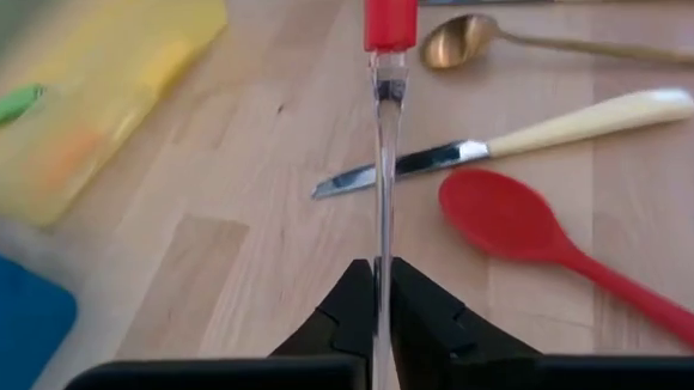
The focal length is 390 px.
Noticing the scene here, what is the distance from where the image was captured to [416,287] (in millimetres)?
85

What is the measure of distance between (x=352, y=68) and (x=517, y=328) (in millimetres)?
203

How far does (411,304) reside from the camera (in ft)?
0.251

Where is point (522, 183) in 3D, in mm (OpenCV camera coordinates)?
(91, -6, 202)

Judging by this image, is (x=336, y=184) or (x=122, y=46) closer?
(x=336, y=184)

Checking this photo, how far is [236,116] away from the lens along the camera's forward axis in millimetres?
284

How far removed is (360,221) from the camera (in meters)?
0.223

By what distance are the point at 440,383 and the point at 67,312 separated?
9.49 inches

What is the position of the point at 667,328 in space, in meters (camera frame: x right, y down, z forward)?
(0.139, 0.058, 0.169)

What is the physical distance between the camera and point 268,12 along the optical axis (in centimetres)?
34.2

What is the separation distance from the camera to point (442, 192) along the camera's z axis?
207 millimetres

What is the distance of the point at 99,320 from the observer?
0.726 ft

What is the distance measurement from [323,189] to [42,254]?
197mm

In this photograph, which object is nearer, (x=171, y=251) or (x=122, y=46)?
(x=171, y=251)

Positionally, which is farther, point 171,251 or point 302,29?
point 302,29

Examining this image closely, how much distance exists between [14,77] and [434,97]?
0.392m

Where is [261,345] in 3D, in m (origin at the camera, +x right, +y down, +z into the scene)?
(-0.045, 0.078, 0.198)

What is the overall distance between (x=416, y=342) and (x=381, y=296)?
2.4 cm

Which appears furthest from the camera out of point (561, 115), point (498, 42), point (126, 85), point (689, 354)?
point (126, 85)

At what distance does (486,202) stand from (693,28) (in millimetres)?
188

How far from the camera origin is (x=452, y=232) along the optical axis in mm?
210

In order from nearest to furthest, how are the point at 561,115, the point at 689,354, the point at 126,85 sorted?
the point at 689,354
the point at 561,115
the point at 126,85

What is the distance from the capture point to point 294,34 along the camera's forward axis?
0.320 metres
